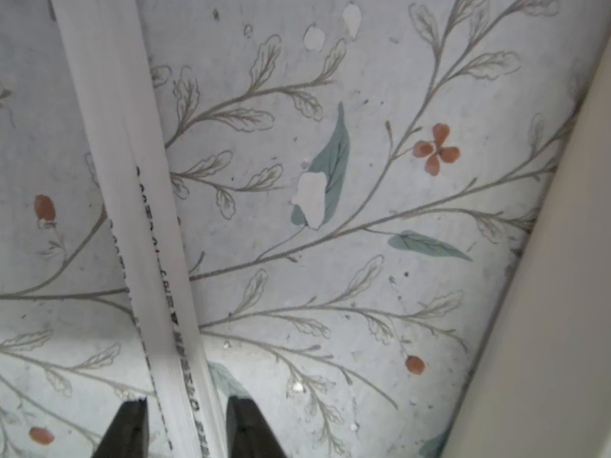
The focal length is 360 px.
Prompt: Distance of the surface at (x=17, y=246) from the lens? Roughly is fine. Reply in plain English.
Response: In camera coordinates, the surface at (x=17, y=246) has a depth of 8 centimeters.

Prompt: Distance, the surface at (x=272, y=412) to the surface at (x=458, y=146)? Roughly is fine. Reply in plain English.
Response: The surface at (x=458, y=146) lies at a distance from the surface at (x=272, y=412) of about 10 centimeters.

Prompt: How far does the surface at (x=263, y=315) lie from the point of view of this shot? Roughly is fine. Reply in plain English.
Response: The estimated depth of the surface at (x=263, y=315) from the camera is 12 centimeters.

Prompt: Which is at a greater distance from the camera, the surface at (x=134, y=21) or the surface at (x=458, y=146)? Reply in plain English.
Response: Between the surface at (x=134, y=21) and the surface at (x=458, y=146), the greater distance from the camera belongs to the surface at (x=458, y=146).

